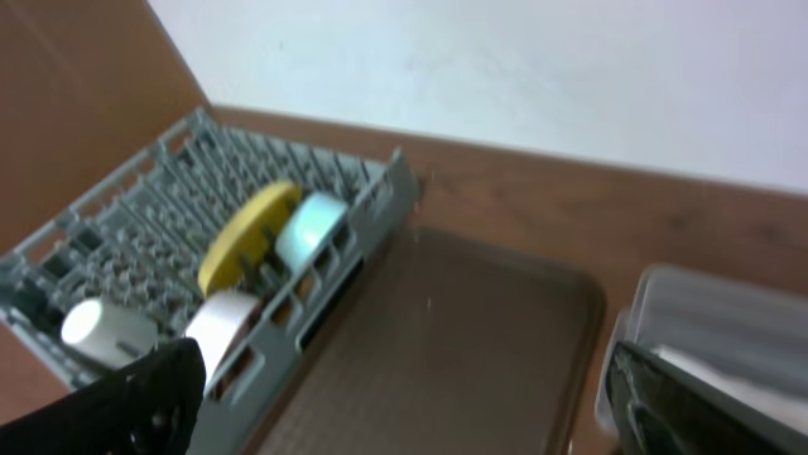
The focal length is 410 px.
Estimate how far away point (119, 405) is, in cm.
6.8
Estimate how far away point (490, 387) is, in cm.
44.2
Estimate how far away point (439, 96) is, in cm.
69.2
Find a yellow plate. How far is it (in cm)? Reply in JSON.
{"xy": [243, 240], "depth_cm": 46.9}
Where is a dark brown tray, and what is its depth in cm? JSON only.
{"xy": [445, 370], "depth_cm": 46.4}
